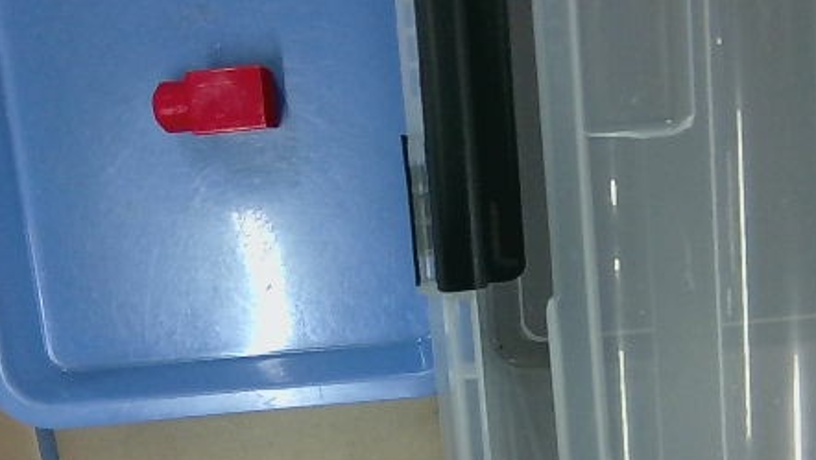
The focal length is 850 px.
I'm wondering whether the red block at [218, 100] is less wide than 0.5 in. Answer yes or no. no
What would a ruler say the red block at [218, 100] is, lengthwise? I'd put the red block at [218, 100] at 2.4 in.
